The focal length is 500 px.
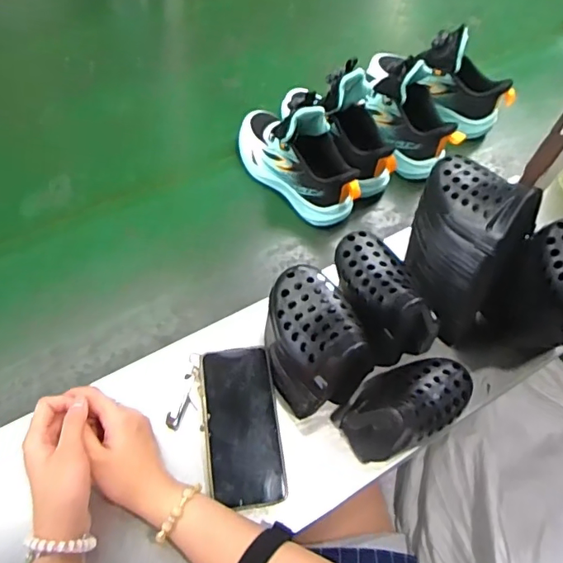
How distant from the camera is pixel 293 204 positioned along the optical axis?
27.22 inches

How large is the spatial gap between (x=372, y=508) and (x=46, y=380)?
1.360ft

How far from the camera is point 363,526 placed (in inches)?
23.37

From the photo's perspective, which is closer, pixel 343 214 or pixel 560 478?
pixel 343 214

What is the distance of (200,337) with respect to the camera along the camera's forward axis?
57.5 centimetres

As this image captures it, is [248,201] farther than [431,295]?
Yes

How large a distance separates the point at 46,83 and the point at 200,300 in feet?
1.49

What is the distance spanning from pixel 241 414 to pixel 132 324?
18.5cm

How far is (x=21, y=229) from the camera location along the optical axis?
655 millimetres

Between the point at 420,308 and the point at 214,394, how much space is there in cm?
22.5

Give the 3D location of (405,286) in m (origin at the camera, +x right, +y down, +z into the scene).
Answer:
(0.123, 0.004, 0.498)

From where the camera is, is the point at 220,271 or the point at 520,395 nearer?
the point at 220,271

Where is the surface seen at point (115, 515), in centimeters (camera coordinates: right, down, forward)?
(-15.7, 22.2, 47.8)

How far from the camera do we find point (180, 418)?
1.744 feet

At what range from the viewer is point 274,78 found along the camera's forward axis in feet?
2.82

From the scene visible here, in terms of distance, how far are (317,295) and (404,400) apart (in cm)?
13.0

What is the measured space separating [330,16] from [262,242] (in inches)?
20.91

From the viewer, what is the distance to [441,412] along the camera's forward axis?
1.610 feet

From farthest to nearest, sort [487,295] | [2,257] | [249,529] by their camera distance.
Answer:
[2,257]
[487,295]
[249,529]

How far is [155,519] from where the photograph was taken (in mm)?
444

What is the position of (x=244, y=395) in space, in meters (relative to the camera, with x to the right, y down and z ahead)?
(-0.038, 0.119, 0.525)

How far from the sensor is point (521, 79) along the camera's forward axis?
34.18 inches

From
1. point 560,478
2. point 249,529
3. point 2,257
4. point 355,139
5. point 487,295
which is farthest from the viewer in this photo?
point 560,478
